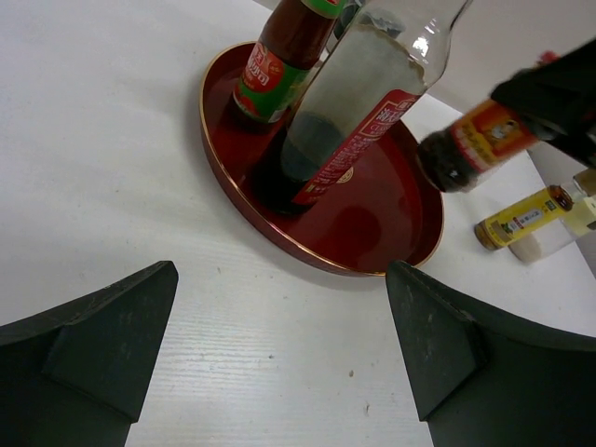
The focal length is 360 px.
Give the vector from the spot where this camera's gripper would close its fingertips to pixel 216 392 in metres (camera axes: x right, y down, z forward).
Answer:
(-0.043, 0.087, 0.080)

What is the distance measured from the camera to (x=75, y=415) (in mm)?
82

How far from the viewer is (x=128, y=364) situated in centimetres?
10.8

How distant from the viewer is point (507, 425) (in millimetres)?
70

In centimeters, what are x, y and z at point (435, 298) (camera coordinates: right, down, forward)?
(4.0, 1.9, 10.0)

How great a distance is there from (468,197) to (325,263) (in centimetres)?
34.2

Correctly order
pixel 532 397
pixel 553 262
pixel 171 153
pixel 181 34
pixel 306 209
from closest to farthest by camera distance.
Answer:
1. pixel 532 397
2. pixel 171 153
3. pixel 306 209
4. pixel 181 34
5. pixel 553 262

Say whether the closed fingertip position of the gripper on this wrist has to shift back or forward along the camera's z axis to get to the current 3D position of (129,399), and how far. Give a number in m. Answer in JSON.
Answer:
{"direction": "back", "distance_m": 0.041}

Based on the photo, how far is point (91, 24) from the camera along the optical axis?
331 millimetres

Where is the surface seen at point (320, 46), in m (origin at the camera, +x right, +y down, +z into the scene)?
(0.024, -0.149, 0.295)

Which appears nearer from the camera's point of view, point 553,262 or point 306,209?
point 306,209

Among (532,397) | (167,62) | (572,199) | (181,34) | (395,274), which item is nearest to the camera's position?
(532,397)

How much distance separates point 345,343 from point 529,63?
0.627 metres

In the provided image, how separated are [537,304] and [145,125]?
523 mm

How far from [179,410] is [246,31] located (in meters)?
0.431

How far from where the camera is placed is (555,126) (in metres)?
0.254

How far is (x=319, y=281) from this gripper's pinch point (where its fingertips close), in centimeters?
17.1

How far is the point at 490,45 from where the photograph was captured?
0.597m

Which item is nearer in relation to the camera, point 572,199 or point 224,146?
point 224,146

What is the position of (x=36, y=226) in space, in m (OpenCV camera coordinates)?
(-0.159, -0.001, 0.225)

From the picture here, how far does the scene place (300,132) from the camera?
26.7 cm

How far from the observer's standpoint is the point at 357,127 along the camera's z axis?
0.240 meters

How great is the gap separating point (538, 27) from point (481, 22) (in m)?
0.095

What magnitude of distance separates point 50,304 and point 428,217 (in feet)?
1.240

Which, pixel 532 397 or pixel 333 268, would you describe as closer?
pixel 532 397

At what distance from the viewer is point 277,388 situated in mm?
251

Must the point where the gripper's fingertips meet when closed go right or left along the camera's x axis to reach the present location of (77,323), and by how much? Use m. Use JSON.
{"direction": "left", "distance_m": 0.044}
